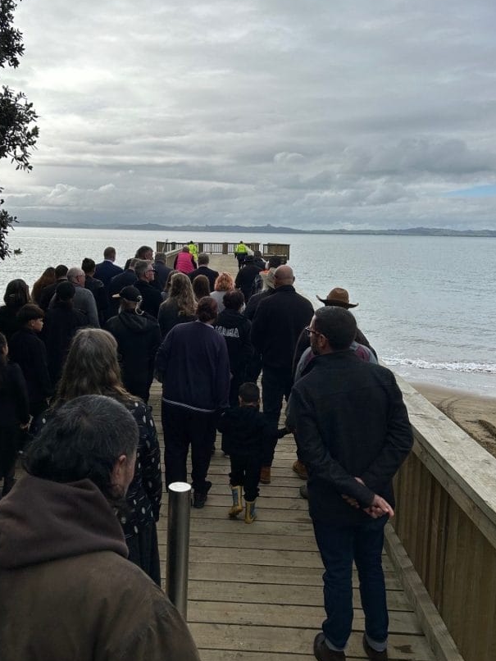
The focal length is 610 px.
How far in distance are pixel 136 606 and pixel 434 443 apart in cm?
250

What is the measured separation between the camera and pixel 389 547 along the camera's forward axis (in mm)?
4358

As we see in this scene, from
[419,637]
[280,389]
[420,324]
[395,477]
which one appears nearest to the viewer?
[419,637]

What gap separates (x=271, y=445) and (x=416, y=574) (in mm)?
1398

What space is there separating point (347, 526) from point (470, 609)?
2.17ft

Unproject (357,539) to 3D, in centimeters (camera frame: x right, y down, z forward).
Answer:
(56, 107, 319)

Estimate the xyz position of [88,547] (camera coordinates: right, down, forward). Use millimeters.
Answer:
(-301, 408, 1153)

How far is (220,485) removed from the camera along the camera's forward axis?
18.1 feet

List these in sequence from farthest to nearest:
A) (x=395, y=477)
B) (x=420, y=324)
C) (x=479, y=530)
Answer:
1. (x=420, y=324)
2. (x=395, y=477)
3. (x=479, y=530)

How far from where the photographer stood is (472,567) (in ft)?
9.69

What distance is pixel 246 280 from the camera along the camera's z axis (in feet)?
33.6

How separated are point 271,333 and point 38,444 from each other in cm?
447

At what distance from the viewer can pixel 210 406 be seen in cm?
477

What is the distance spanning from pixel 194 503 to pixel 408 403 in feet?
6.58

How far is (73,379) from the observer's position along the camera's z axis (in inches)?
114

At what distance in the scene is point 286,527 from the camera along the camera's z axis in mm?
4718

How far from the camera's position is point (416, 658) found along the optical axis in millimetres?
3269

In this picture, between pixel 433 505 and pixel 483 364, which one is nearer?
pixel 433 505

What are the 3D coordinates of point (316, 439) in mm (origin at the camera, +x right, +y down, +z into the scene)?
(327, 528, 2978)

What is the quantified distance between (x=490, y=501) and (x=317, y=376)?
915mm

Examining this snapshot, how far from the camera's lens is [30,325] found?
5.06 m

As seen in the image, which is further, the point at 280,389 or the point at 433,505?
the point at 280,389
